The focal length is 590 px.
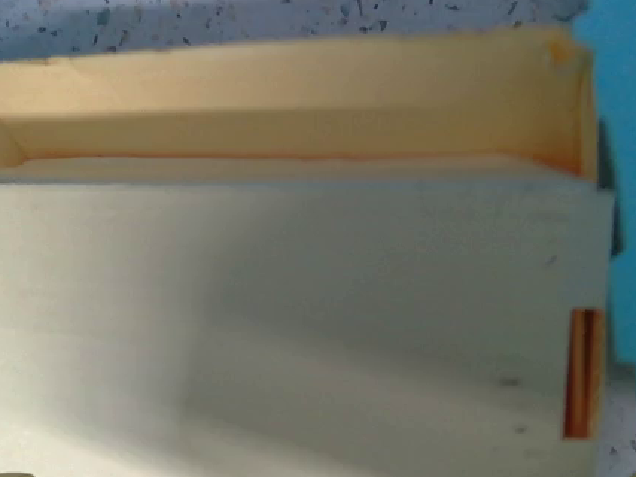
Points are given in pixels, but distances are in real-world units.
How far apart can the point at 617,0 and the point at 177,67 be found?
0.094 metres

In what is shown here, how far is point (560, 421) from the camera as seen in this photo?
0.087 metres

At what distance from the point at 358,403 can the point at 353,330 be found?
0.013 m

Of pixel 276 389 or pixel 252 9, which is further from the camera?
pixel 252 9

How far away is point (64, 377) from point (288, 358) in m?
0.051

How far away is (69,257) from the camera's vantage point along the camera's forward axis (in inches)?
4.57

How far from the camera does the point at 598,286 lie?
0.085 m

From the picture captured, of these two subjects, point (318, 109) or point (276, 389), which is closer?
point (276, 389)

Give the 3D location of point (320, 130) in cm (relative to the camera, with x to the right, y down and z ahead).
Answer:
(0.1, -2.4, 13.2)

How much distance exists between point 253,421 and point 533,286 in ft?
0.177

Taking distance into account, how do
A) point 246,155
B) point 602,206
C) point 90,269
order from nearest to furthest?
1. point 602,206
2. point 90,269
3. point 246,155

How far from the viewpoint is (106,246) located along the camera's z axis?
0.370 ft

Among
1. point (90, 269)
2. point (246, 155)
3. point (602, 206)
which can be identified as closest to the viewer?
point (602, 206)

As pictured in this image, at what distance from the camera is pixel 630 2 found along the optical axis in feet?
0.379

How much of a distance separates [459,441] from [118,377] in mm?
67

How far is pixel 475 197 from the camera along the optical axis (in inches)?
3.47

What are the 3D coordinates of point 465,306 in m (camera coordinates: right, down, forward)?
(0.023, 0.011, 0.090)

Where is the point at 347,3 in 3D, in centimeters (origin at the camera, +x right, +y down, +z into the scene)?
(0.7, -5.7, 14.6)

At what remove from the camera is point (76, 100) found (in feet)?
0.488

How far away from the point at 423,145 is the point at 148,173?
0.058 m

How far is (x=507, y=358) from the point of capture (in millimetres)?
89

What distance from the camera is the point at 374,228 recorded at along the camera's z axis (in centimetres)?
9.4
